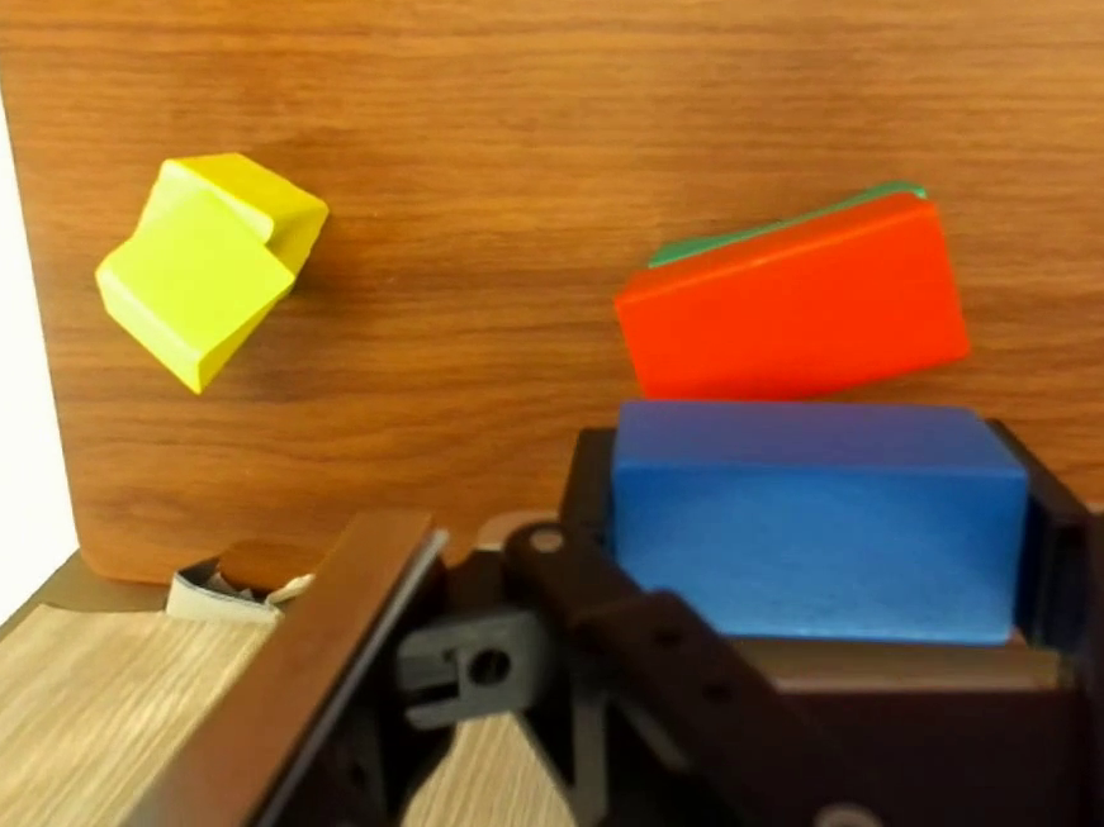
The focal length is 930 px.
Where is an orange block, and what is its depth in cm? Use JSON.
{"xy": [800, 305], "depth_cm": 17.1}
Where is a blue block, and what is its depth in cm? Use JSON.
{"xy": [819, 555], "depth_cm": 14.2}
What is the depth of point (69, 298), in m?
0.256
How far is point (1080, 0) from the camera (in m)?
0.205
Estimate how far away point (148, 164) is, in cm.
24.3
